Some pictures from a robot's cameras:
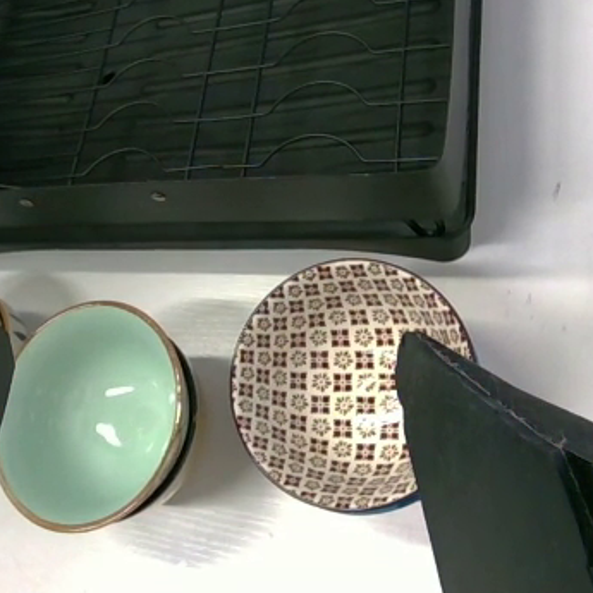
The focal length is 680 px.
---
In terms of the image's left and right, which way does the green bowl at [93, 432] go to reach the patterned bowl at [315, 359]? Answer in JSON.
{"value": "right"}
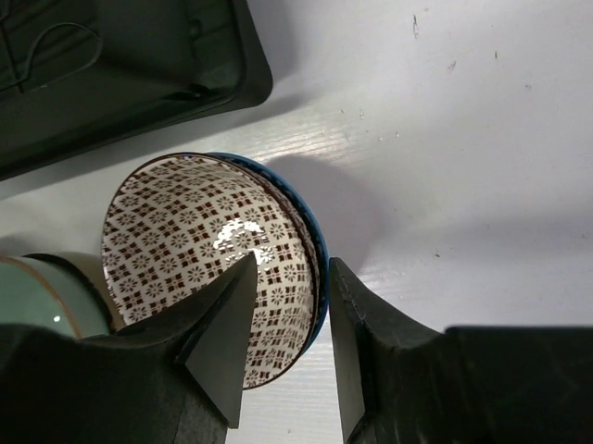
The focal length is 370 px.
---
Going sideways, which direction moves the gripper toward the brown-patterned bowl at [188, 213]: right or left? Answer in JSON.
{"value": "left"}
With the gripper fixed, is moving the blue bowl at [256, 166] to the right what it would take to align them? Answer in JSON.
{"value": true}
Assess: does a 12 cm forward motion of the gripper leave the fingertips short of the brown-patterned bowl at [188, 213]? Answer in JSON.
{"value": false}
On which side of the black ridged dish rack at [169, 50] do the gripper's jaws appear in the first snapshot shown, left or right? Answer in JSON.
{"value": "right"}
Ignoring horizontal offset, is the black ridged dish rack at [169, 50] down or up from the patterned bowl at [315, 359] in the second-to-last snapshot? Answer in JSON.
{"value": "up"}
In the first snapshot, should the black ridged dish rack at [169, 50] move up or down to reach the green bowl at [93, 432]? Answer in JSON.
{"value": "down"}
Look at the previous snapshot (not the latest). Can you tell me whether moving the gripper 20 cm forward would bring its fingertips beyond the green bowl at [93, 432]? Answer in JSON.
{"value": true}
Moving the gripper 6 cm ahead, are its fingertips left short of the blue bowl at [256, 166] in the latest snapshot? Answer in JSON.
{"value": false}
